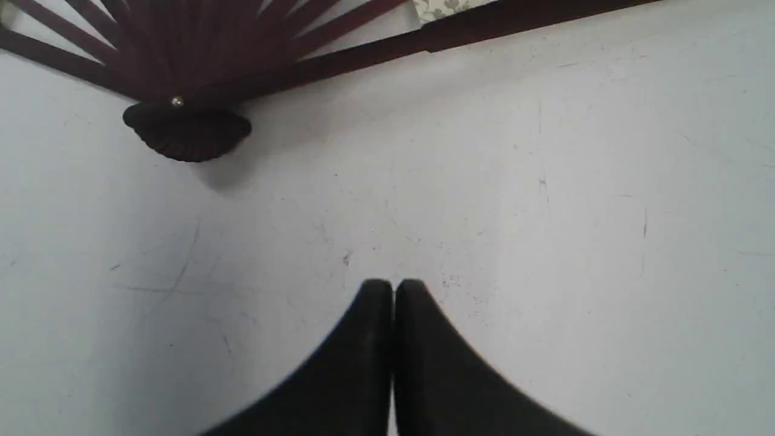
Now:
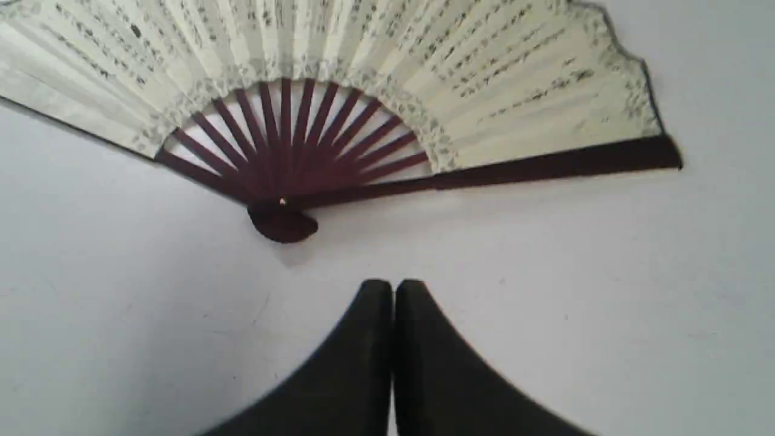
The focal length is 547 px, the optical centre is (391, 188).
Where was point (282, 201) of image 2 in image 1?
[176, 101]
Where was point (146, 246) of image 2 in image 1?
[13, 178]
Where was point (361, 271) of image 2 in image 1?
[327, 187]
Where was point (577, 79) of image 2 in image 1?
out of view
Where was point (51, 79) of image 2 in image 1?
out of view
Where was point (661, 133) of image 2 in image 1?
out of view
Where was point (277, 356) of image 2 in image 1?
[225, 315]
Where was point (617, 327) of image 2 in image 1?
[719, 232]
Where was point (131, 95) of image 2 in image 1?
out of view
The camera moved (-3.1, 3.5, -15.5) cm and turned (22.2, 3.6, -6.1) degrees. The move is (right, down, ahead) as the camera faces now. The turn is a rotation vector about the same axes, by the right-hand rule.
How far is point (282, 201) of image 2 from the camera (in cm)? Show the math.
Match in image 1: (176, 101)
Lens distortion: small
Without the rotation = (176, 101) rotated by (-22.2, -3.6, 6.1) degrees = (133, 291)
Shift in x = 133 - 282 = -149 px
Pixels from centre = 133 - 391 = -258 px
Depth = (focal length · move right - pixels from centre · move ahead) / shift = (547 · (-3.1) - (-258) · (-15.5)) / (-149) = (-1695.7 - 3999) / (-149) = -5694.7 / (-149) = 38.2 cm
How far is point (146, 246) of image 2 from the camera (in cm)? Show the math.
Match in image 1: (13, 178)
Lens distortion: small
Without the rotation = (13, 178) rotated by (-22.2, -3.6, 6.1) degrees = (-73, 356)
Shift in x = -73 - 146 = -219 px
Pixels from centre = -73 - 391 = -464 px
Depth = (focal length · move right - pixels from centre · move ahead) / shift = (547 · (-3.1) - (-464) · (-15.5)) / (-219) = (-1695.7 - 7192) / (-219) = -8887.7 / (-219) = 40.6 cm
